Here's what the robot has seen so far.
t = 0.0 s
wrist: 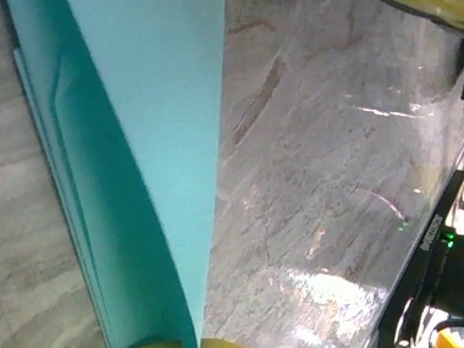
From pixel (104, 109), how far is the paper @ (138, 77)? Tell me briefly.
From pixel (104, 109) to the paper @ (138, 77) it is 0.8 centimetres.
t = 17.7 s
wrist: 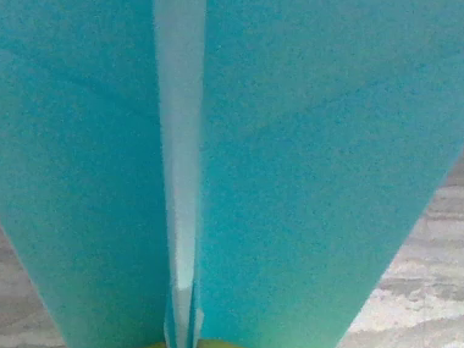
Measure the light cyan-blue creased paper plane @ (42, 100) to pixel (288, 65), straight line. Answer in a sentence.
Measured in 3D, the distance from the light cyan-blue creased paper plane @ (42, 100) to pixel (288, 65) is 3.7 centimetres.
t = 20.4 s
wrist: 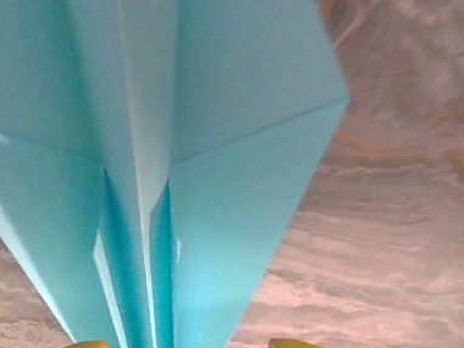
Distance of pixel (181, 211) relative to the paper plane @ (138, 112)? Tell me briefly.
The paper plane @ (138, 112) and pixel (181, 211) are 3.1 centimetres apart.
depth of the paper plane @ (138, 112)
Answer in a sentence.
Relative to the camera, the paper plane @ (138, 112) sits at a depth of 10.8 centimetres.
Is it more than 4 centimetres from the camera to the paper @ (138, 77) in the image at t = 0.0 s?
Yes
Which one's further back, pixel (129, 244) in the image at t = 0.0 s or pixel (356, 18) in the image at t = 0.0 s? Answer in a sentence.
Given pixel (129, 244) in the image at t = 0.0 s and pixel (356, 18) in the image at t = 0.0 s, the farther one from the lens is pixel (356, 18) in the image at t = 0.0 s.
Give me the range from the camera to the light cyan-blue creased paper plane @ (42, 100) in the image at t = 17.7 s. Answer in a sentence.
The distance from the camera to the light cyan-blue creased paper plane @ (42, 100) in the image at t = 17.7 s comes out to 7.0 centimetres.
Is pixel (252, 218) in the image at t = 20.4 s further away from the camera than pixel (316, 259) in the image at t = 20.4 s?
No
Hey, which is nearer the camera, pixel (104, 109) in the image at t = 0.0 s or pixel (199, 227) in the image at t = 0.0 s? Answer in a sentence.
Between pixel (199, 227) in the image at t = 0.0 s and pixel (104, 109) in the image at t = 0.0 s, the nearer to the camera turns out to be pixel (104, 109) in the image at t = 0.0 s.
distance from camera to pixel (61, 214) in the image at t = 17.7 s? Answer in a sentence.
The camera is separated from pixel (61, 214) in the image at t = 17.7 s by 7.8 centimetres.
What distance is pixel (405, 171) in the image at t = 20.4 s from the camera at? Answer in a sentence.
Pixel (405, 171) in the image at t = 20.4 s appears at a camera distance of 16.0 centimetres.
